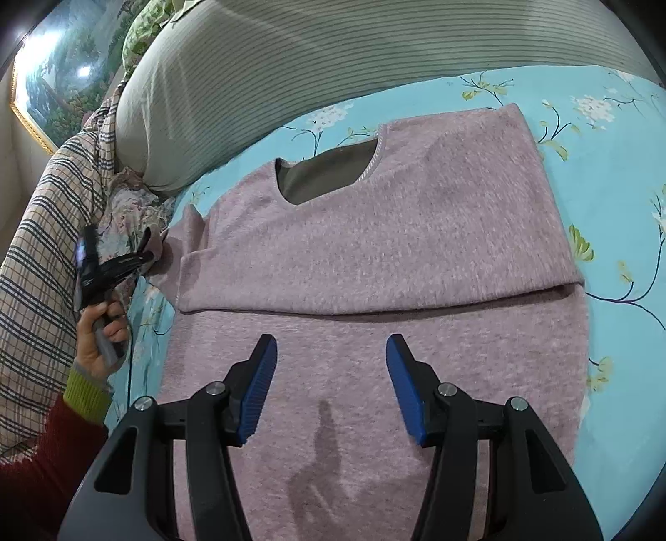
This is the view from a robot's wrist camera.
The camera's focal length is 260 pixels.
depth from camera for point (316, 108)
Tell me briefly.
Point (316, 108) sits about 374 mm away.

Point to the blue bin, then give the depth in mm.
This photo doesn't show any blue bin.

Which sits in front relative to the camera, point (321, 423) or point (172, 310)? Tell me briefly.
Point (321, 423) is closest.

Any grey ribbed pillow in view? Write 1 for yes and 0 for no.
1

